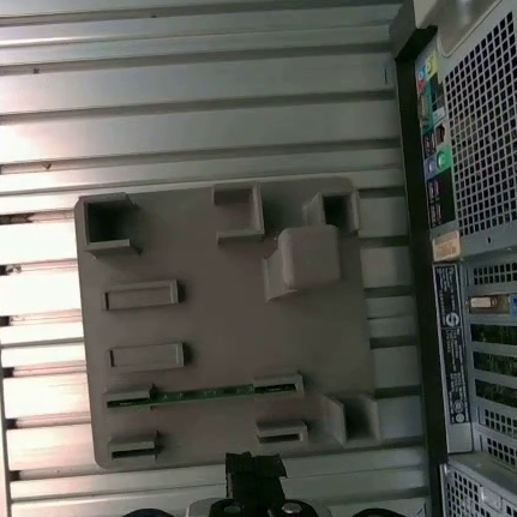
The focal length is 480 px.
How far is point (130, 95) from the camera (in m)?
0.376
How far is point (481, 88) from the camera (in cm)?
28.4
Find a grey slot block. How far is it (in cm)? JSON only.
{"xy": [144, 294], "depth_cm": 35.5}
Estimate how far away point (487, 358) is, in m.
0.328
